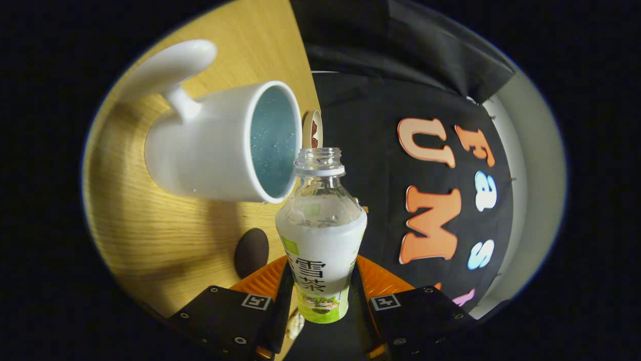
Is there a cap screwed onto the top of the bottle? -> No, it's open.
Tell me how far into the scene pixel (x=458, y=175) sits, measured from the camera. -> Around 557 millimetres
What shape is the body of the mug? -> Roughly cylindrical
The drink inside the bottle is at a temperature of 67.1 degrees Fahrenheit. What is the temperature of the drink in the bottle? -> The drink is at 67.1 degrees Fahrenheit.
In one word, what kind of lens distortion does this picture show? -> Fisheye
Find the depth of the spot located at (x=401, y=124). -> Around 657 millimetres
